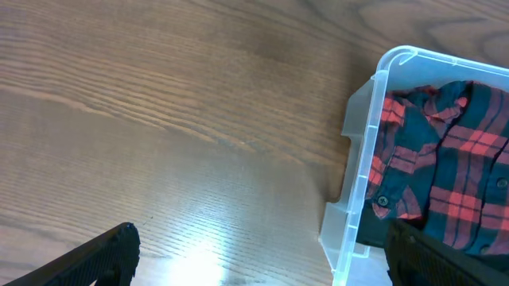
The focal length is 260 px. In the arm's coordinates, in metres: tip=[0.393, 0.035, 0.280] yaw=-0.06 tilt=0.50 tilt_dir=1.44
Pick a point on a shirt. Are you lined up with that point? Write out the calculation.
Shirt: at (439, 174)
Going straight down, the gripper lands at: (246, 174)
Offset right in the picture ≈ 0.214 m
Offset up in the picture ≈ 0.010 m
Picture right, in the arm's axes = (cos(yaw), sin(yaw)) = (cos(-0.06), sin(-0.06)) = (0.998, -0.060)
Picture up, in the arm's axes = (-sin(yaw), cos(yaw)) = (0.060, 0.998)
Move = offset right × picture right + offset up × picture up = 0.214 × (0.998, -0.060) + 0.010 × (0.060, 0.998) = (0.214, -0.003) m
New position = tip + move = (0.393, 0.035) + (0.214, -0.003) = (0.607, 0.032) m
Length of the move = √(0.214² + (-0.003)²) = 0.214 m
Lined up (within 0.02 m)? 0.214 ≥ 0.02, so no
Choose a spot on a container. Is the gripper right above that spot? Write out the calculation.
Container: at (412, 67)
Going straight down, the gripper lands at: (246, 174)
Offset right in the picture ≈ 0.179 m
Offset up in the picture ≈ 0.127 m
Picture right, in the arm's axes = (cos(yaw), sin(yaw)) = (cos(-0.06), sin(-0.06)) = (0.998, -0.060)
Picture up, in the arm's axes = (-sin(yaw), cos(yaw)) = (0.060, 0.998)
Move = offset right × picture right + offset up × picture up = 0.179 × (0.998, -0.060) + 0.127 × (0.060, 0.998) = (0.186, 0.116) m
New position = tip + move = (0.393, 0.035) + (0.186, 0.116) = (0.579, 0.151) m
Length of the move = √(0.186² + 0.116²) = 0.219 m
Lined up (within 0.02 m)? 0.219 ≥ 0.02, so no
